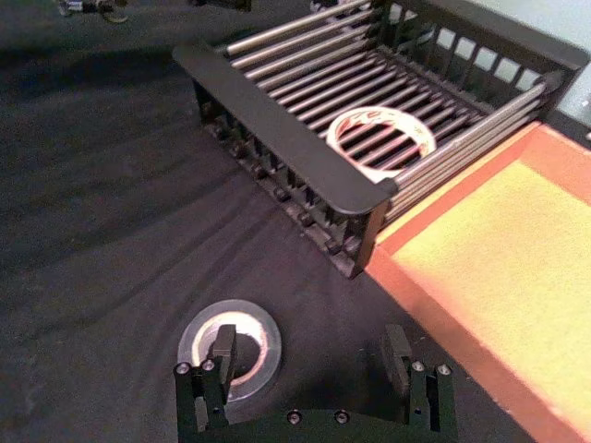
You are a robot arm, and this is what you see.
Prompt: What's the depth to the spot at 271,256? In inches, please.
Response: 10.8 in

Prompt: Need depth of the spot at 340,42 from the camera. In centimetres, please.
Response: 38.8 cm

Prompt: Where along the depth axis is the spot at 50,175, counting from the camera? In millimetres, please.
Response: 328 mm

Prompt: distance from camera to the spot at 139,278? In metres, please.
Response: 0.265 m

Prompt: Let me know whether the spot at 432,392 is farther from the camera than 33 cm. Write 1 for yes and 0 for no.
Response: 0

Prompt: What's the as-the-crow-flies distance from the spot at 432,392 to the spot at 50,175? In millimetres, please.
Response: 352 mm

